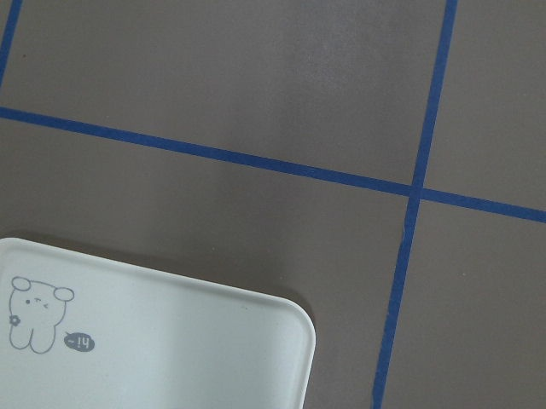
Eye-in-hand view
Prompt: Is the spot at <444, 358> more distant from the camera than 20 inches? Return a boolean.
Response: false

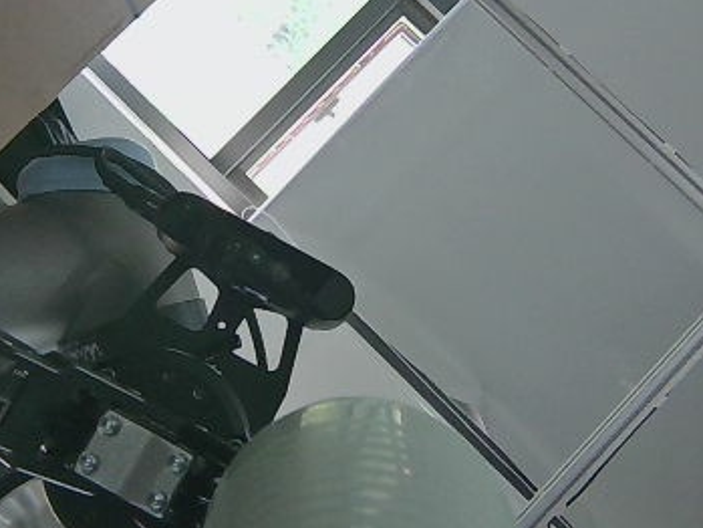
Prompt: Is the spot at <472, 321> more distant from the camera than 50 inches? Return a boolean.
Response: true

